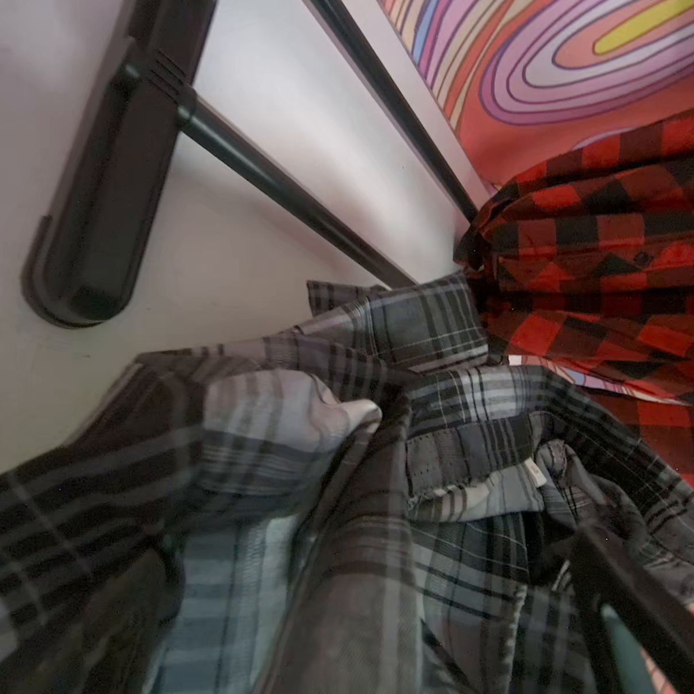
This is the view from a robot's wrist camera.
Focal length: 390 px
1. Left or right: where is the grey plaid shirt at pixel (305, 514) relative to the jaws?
Left
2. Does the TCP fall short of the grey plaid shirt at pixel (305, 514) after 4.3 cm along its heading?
No
